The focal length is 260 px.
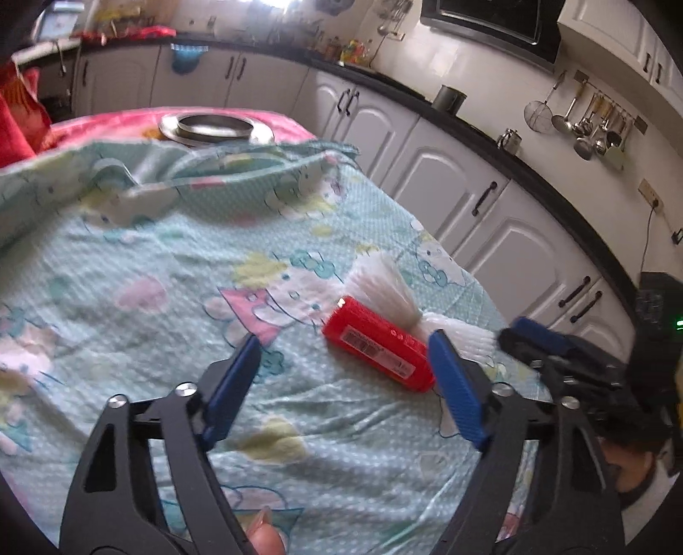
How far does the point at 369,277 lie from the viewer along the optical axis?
19.5cm

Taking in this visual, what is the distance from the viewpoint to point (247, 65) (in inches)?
37.92

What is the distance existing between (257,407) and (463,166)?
0.847 meters

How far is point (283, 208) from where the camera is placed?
271mm

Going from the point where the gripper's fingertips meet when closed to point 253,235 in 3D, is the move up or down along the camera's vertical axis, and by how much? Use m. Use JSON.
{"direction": "up", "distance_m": 0.068}

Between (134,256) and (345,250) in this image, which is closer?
(134,256)

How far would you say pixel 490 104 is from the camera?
1000 millimetres

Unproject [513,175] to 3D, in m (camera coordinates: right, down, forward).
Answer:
(0.494, -0.276, 0.600)

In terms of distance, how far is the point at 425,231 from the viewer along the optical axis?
14.25 inches

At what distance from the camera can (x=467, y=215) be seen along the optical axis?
29.75 inches

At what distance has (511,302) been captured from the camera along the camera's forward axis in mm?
684

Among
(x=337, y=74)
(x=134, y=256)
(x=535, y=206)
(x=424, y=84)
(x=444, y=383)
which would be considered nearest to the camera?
(x=444, y=383)

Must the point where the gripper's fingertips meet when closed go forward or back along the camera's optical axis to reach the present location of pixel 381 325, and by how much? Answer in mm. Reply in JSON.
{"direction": "forward", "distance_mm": 48}

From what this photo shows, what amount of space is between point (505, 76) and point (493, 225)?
3.185 feet

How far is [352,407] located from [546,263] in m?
0.726

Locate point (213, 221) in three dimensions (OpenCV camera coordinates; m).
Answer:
(-0.115, -0.045, 0.215)

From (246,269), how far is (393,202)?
273 mm

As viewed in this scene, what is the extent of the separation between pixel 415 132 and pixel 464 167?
0.232 m

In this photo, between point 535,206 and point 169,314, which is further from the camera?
point 535,206

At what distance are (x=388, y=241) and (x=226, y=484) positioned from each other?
28.6cm

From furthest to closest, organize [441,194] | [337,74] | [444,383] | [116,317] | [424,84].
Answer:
[424,84] → [337,74] → [441,194] → [116,317] → [444,383]

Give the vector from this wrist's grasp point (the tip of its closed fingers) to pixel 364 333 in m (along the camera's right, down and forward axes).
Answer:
(0.016, 0.007, 0.042)

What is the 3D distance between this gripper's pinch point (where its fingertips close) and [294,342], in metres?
0.054

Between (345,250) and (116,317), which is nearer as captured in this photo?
(116,317)

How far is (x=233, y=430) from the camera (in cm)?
11.4

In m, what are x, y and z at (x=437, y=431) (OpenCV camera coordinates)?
(0.073, 0.121, 0.163)

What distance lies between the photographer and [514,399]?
6.6 centimetres
